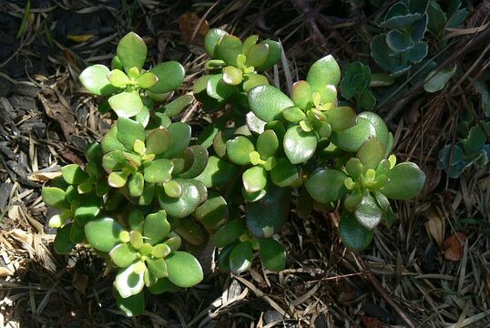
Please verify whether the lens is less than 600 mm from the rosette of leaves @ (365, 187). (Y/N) N
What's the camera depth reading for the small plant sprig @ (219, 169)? 788 mm
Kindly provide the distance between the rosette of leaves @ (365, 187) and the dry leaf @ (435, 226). 232 mm
